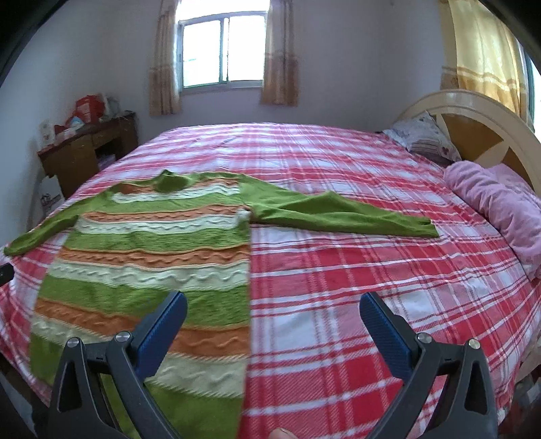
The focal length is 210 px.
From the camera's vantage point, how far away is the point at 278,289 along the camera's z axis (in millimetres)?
246

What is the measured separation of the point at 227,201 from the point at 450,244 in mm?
465

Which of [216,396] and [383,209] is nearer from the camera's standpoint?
[216,396]

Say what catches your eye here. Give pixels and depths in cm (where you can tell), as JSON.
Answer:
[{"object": "cream headboard", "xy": [473, 112]}, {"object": "rolled pink blanket", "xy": [500, 209]}, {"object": "pillow", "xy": [426, 138], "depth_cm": 84.9}]

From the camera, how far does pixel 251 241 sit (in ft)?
1.028

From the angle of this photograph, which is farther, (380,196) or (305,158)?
(305,158)

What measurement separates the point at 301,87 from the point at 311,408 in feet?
7.793

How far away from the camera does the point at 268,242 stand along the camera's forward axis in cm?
31.5

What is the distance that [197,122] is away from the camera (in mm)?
1990

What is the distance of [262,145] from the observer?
0.787 m

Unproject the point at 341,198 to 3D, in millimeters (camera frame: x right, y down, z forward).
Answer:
(138, -70, 402)

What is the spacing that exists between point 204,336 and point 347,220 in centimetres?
29.2

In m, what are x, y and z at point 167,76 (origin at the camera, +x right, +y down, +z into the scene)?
(-1.118, -1.654, 1.526)

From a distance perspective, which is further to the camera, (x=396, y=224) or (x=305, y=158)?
(x=305, y=158)

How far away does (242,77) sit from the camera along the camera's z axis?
5.876ft

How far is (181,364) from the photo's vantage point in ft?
0.538

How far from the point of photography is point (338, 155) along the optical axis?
708 millimetres

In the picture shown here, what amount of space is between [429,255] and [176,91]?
97.37 inches
